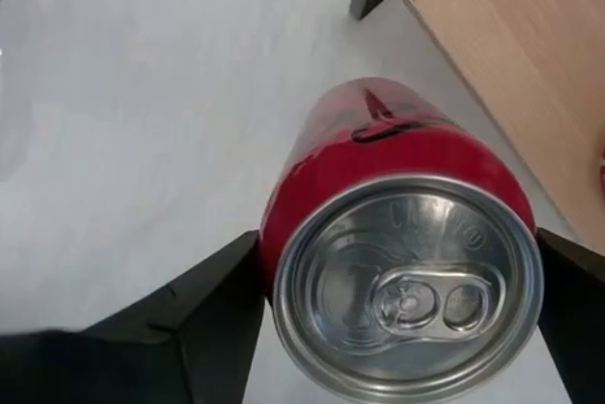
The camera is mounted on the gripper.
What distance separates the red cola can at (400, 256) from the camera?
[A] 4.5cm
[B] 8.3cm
B
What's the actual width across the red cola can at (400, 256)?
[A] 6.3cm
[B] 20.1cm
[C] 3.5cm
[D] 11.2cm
A
